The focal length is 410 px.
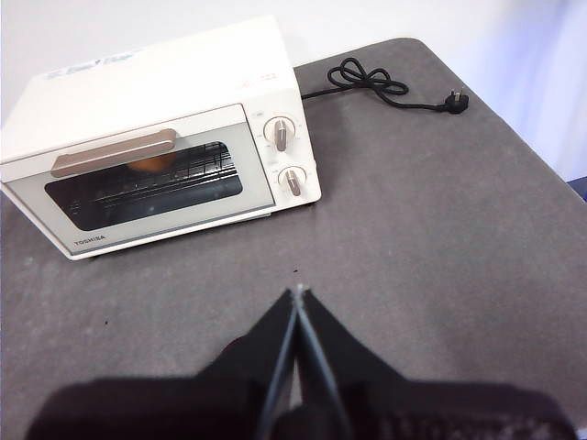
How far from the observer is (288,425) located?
0.422 feet

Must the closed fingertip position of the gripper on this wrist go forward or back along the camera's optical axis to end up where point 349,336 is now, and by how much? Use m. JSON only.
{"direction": "back", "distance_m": 0.036}

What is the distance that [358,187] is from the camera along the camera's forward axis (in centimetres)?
61.5

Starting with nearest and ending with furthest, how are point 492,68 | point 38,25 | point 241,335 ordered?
point 241,335 < point 38,25 < point 492,68

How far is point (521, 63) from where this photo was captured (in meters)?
1.031

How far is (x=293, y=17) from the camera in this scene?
0.836 metres

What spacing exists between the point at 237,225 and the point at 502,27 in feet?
2.597

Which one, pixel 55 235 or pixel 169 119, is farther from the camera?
pixel 55 235

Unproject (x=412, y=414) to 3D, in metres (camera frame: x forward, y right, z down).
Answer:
(0.053, 0.014, 0.025)

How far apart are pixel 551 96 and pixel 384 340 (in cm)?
101.5

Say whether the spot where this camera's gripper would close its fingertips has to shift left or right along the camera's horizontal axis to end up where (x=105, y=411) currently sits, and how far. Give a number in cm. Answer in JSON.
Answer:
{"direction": "left", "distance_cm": 2.4}

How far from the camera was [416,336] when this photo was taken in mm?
443

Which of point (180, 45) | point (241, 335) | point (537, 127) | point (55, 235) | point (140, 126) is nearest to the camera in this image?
point (140, 126)

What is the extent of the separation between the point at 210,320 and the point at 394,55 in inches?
26.04

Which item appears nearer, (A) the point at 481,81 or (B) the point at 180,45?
(B) the point at 180,45

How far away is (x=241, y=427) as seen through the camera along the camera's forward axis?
0.174 feet

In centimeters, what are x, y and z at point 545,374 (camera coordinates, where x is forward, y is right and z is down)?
(39.5, 23.3, 14.9)

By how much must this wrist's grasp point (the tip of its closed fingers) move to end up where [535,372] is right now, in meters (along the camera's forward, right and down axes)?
(0.264, 0.225, 0.122)

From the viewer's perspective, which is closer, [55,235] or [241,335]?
[241,335]

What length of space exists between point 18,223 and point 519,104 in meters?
1.193

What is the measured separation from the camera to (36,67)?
79.9cm

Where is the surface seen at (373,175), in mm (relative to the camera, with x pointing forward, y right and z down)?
(626, 111, -65)

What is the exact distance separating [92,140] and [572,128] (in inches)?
51.66

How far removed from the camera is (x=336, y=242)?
1.807 feet

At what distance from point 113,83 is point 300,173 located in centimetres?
26.4

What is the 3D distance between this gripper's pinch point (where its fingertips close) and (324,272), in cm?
39.1

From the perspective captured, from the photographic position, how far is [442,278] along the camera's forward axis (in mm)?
486
